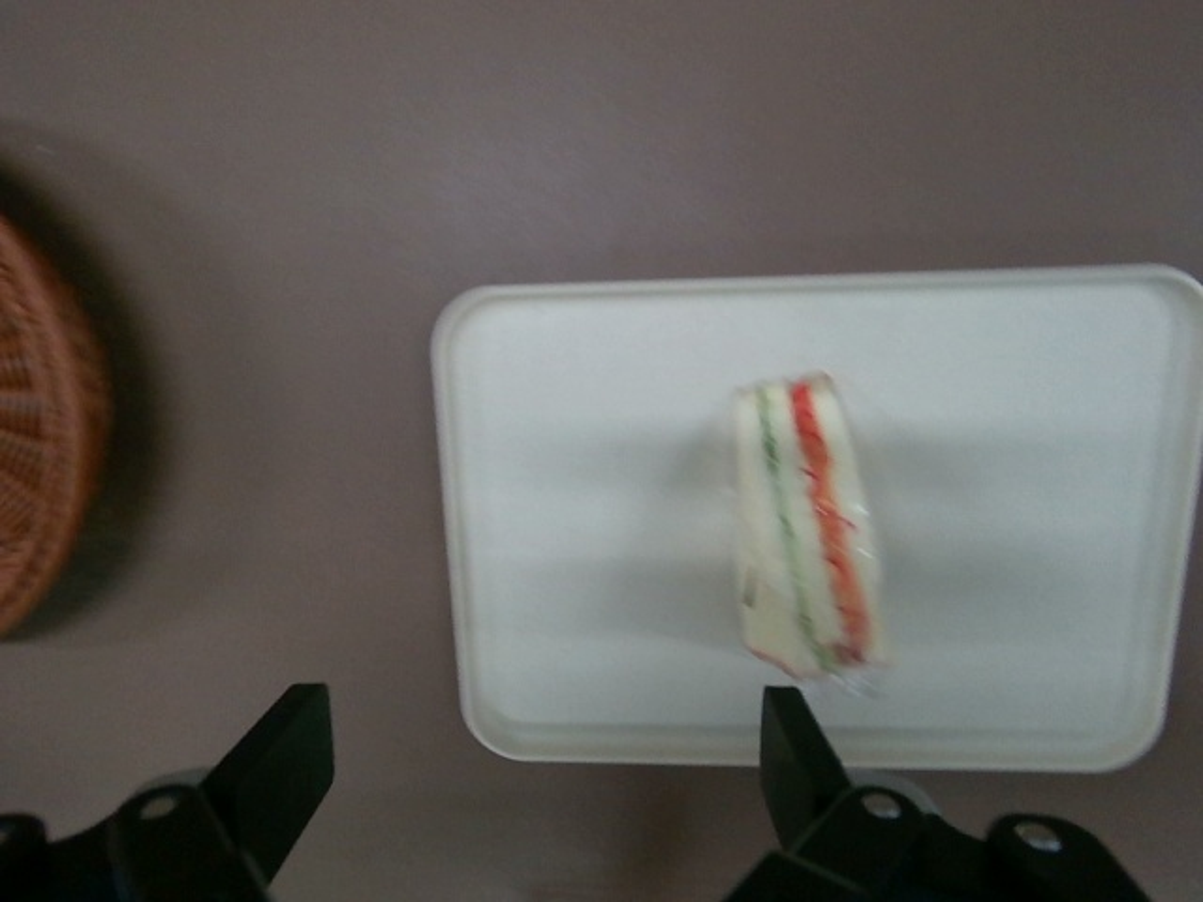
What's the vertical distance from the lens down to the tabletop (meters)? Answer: It's 0.38 m up.
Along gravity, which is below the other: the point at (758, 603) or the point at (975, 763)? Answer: It's the point at (975, 763).
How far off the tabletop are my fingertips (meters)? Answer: The drop is 0.23 m.
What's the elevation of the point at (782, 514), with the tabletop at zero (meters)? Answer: It's 0.05 m up.
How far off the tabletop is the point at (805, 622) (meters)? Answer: Its height is 0.09 m.
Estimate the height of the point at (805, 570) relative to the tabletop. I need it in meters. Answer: Its height is 0.07 m.
